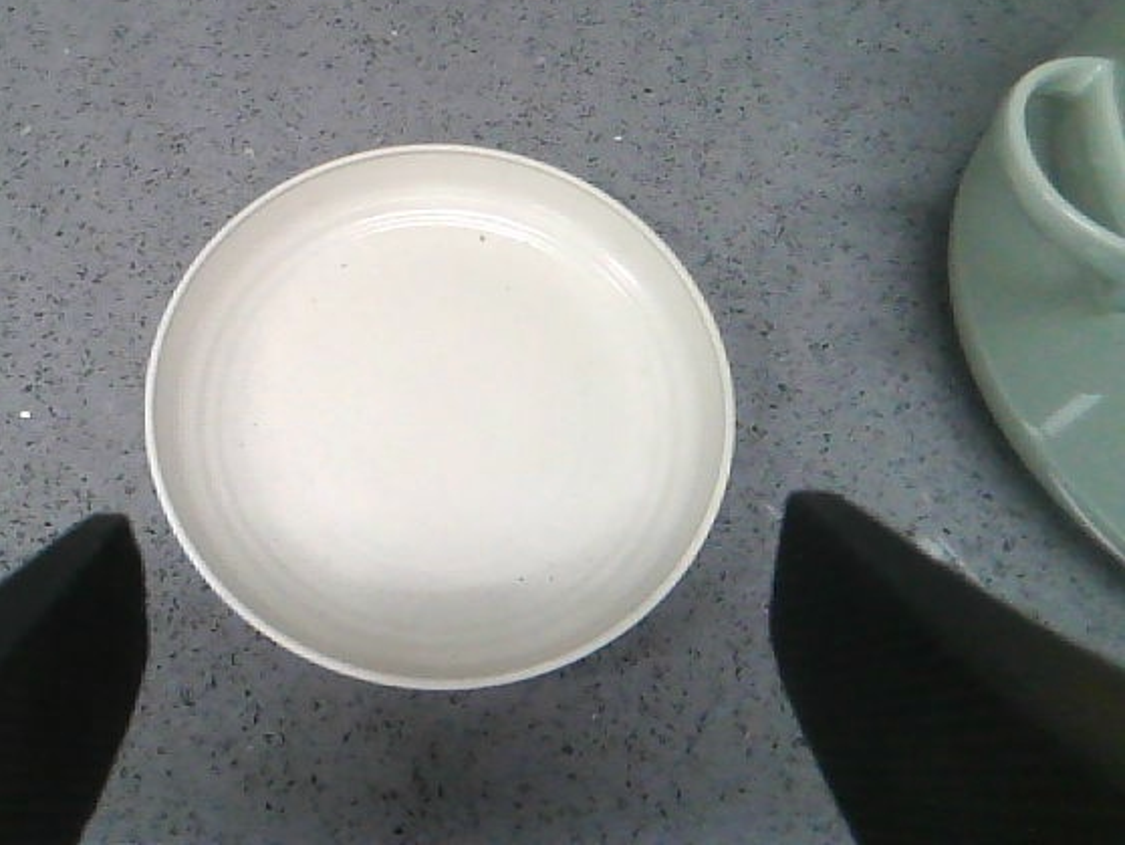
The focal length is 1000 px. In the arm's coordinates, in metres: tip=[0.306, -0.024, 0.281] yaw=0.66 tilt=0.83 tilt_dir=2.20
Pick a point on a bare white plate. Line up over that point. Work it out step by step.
Bare white plate: at (442, 410)
Going straight down, the gripper lands at: (419, 714)
Offset right in the picture: about 0.006 m
Offset up in the picture: about 0.098 m
Picture right, in the arm's axes = (cos(yaw), sin(yaw)) = (cos(0.66), sin(0.66)) = (0.790, 0.613)
Picture up, in the arm's axes = (-sin(yaw), cos(yaw)) = (-0.613, 0.790)
Move = offset right * picture right + offset up * picture up = 0.006 * (0.790, 0.613) + 0.098 * (-0.613, 0.790) = (-0.055, 0.081) m
Target = tip + move = (0.306, -0.024) + (-0.055, 0.081) = (0.251, 0.057) m
Length of the move = sqrt((-0.055)^2 + 0.081^2) = 0.098 m
Already lined up (within 0.02 m)? 0.098 >= 0.02, so no
